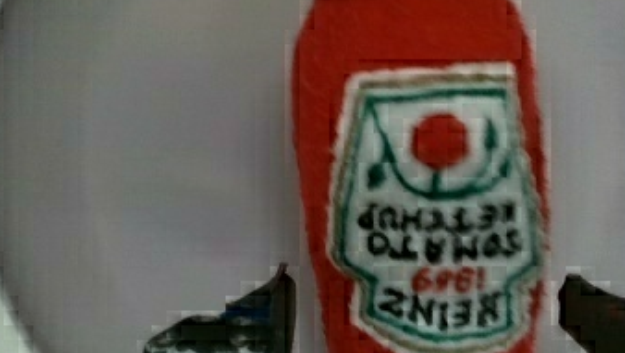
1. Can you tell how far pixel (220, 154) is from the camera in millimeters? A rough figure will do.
about 204 mm
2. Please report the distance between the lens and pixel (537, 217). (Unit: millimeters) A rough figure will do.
about 155 mm
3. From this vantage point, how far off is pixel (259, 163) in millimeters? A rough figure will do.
about 203 mm
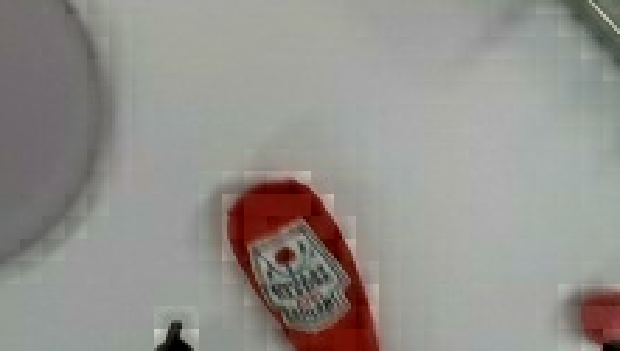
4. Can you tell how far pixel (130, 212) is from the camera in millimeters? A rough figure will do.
about 603 mm
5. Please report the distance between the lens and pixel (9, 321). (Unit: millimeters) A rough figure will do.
about 594 mm
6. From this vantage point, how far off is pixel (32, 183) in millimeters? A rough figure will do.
about 578 mm
